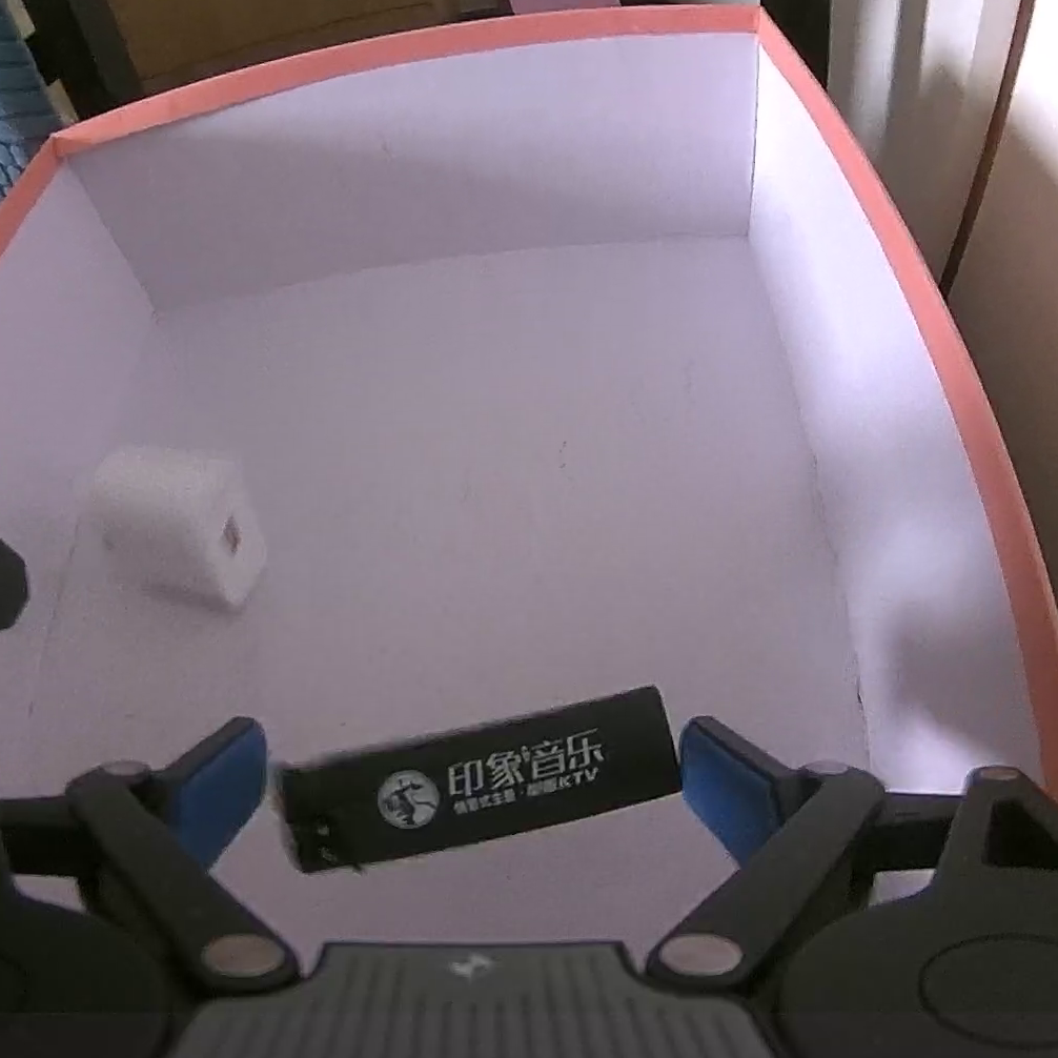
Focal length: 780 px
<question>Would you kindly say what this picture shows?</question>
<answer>It shows a gripper reaching into a pale, walled container that holds a dark item with white printing and a white block-like object.</answer>
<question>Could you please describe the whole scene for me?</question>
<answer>The view looks down into a pale enclosure whose walls are topped with a reddish-pink edge. A black rectangular item with white lettering and a round logo lies near the front, and a white block-like object with a small hole sits to the left. Parts of a dark gripper appear along the bottom, and some furnishings can be seen beyond the walls.</answer>
<question>Compared to 0.045 metres, is the thing at 479,780 wider? Return a boolean.</question>
<answer>False</answer>
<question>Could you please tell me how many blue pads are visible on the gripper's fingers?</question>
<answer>There are two blue pads visible on the gripper's fingers.</answer>
<question>How far away does the thing at 882,403 sit from the point where this was shot?</question>
<answer>Estimated at 0.185 metres.</answer>
<question>Sanity check: how long is the thing at 479,780 really?</question>
<answer>0.065 metres, roughly.</answer>
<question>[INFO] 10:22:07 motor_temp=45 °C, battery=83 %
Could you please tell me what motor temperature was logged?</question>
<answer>The logged motor temperature was 45 °C.</answer>
